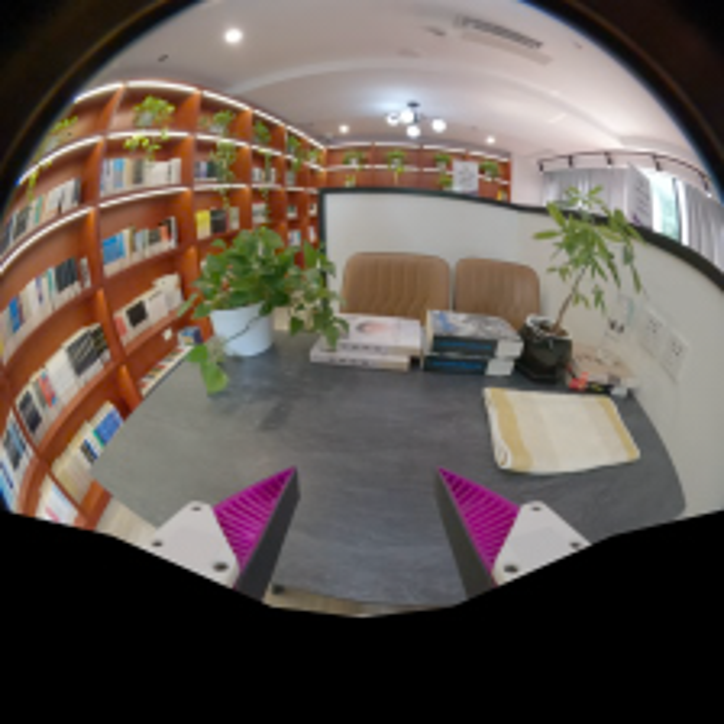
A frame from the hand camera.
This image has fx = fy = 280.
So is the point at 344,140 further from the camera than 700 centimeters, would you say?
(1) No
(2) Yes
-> (1) No
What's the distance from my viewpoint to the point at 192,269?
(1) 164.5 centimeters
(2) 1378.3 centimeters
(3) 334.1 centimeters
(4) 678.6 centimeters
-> (1) 164.5 centimeters
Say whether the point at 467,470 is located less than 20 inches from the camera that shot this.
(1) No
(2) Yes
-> (2) Yes
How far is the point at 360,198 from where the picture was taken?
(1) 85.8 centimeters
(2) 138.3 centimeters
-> (2) 138.3 centimeters
